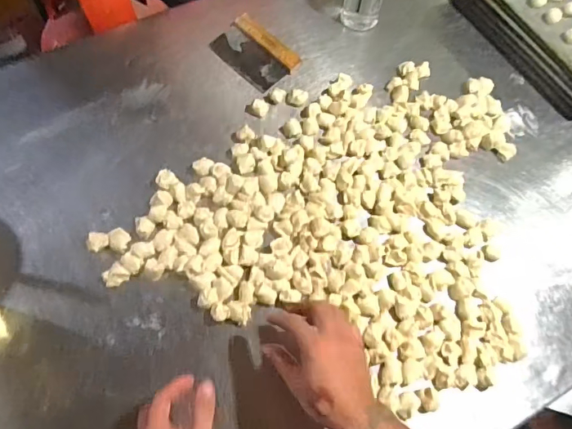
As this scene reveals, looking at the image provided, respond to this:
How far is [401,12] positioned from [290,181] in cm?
43.6

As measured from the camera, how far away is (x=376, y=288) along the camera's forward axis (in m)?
0.632

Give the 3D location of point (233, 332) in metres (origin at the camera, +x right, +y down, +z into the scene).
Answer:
(-0.071, 0.158, 0.618)

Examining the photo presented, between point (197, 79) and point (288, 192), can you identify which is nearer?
point (288, 192)

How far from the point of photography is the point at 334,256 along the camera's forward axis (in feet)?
2.124

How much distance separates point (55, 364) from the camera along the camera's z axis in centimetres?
59.1

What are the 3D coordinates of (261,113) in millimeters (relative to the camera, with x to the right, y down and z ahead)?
(-40, -168, 764)

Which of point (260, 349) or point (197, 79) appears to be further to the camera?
point (197, 79)

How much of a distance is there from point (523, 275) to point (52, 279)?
65.8 centimetres

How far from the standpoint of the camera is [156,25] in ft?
2.847

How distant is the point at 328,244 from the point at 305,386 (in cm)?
21.8

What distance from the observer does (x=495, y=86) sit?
2.625 ft

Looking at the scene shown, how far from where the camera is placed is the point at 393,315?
618mm

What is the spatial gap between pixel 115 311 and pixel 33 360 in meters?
0.114

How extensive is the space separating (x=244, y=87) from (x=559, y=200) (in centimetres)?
54.4

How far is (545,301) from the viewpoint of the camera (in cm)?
64.0

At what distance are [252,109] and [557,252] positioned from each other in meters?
0.520

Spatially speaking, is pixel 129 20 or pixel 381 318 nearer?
pixel 381 318

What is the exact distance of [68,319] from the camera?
0.611m

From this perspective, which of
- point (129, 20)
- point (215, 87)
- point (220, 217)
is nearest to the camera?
point (220, 217)

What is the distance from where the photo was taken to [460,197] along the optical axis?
694mm

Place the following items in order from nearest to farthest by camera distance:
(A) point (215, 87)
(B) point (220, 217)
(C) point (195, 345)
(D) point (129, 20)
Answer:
(C) point (195, 345)
(B) point (220, 217)
(A) point (215, 87)
(D) point (129, 20)

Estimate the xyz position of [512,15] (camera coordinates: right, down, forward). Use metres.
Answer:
(0.410, -0.361, 0.827)
